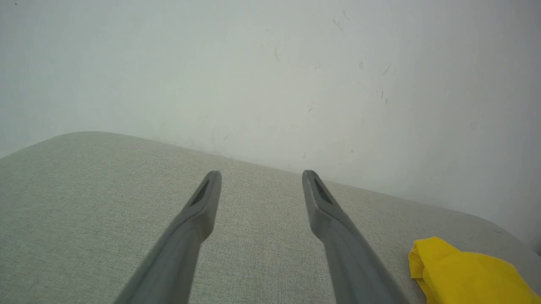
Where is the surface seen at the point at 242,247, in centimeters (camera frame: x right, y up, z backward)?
(-3.0, -11.5, -23.7)

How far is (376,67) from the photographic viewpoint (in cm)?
49.0

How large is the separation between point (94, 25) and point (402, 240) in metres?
0.776

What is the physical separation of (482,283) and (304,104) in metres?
0.439

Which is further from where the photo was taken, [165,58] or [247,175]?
[165,58]

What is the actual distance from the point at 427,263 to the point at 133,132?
0.691 metres

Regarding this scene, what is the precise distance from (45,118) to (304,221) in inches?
30.75

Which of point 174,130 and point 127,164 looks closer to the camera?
point 127,164

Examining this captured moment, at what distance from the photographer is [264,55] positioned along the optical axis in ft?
1.613

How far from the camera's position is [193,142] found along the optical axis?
23.46 inches

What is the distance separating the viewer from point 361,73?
0.496 metres

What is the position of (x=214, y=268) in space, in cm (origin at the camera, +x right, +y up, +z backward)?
(-5.5, -12.2, -20.7)

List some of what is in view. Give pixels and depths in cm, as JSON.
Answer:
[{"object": "garment", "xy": [461, 274], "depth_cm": 19.8}]

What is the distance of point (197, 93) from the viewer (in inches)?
21.13

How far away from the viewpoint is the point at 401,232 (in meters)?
0.340

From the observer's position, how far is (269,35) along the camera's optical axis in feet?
1.551

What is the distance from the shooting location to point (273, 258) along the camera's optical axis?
233mm

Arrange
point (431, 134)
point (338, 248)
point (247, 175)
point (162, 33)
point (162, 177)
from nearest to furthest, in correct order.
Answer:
point (338, 248) < point (162, 177) < point (247, 175) < point (162, 33) < point (431, 134)
